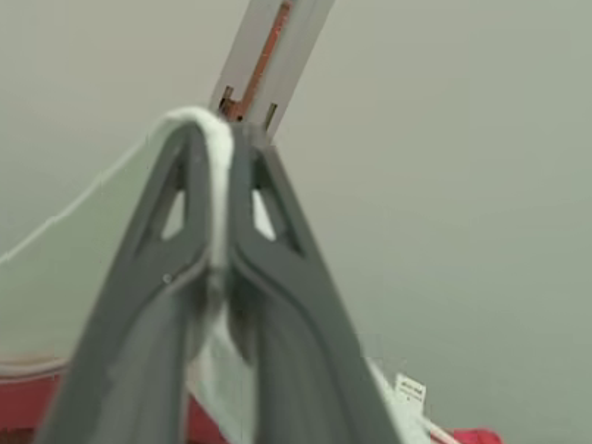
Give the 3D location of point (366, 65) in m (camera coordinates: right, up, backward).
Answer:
(0.075, 0.168, -0.762)

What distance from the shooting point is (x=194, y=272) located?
8.1 centimetres

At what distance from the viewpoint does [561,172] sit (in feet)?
2.907

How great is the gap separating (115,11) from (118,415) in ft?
2.154

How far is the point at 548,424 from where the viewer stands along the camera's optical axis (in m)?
1.043

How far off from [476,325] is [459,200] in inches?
6.81

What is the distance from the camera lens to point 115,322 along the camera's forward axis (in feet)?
0.238

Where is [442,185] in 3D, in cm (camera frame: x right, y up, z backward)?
(16.5, 4.4, -85.0)

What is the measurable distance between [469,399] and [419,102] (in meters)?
0.409

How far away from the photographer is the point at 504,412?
101.0 cm

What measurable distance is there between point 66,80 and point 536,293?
0.627m

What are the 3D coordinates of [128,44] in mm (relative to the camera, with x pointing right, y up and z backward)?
(-165, 175, -679)

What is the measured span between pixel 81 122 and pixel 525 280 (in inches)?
22.44

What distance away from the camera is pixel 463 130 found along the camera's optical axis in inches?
32.57

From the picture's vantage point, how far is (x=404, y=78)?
78.1 cm

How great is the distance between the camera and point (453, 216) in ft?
2.854

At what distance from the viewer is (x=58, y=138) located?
2.290ft
